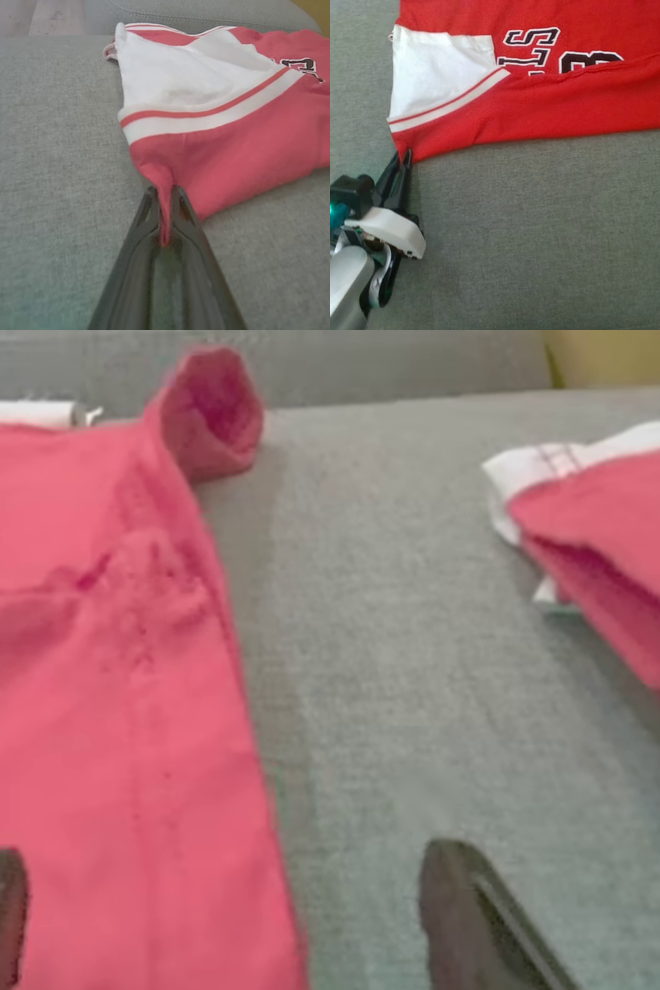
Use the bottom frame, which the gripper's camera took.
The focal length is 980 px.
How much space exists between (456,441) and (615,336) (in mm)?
251

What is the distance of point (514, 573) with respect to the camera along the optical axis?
0.209 m

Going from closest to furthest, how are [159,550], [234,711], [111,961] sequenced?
1. [111,961]
2. [234,711]
3. [159,550]

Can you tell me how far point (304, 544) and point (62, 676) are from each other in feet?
0.239

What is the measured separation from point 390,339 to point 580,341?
0.109 m

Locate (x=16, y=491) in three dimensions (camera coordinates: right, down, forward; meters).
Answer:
(-0.070, -0.038, 0.217)

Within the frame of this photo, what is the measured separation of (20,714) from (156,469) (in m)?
0.075

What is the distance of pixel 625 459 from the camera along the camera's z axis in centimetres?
20.6

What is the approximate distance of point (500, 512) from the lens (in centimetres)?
22.0

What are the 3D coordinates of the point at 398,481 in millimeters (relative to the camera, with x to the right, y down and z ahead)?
(16, -43, 249)

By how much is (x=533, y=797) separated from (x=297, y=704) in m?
0.042

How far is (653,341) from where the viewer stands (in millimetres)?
468

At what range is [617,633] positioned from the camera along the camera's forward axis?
160 mm

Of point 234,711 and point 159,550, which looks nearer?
point 234,711

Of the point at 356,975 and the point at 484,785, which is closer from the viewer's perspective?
the point at 356,975

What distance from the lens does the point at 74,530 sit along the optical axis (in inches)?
7.87

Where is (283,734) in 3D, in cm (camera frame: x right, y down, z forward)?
(-0.8, 1.2, 16.3)

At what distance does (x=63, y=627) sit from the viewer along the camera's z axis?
171 mm

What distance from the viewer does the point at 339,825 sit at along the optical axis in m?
0.146

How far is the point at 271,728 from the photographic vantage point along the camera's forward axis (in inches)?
6.47

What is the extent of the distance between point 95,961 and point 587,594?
102mm

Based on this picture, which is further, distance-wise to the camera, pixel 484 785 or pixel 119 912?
pixel 484 785

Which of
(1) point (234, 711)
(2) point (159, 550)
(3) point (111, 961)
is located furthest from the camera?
(2) point (159, 550)
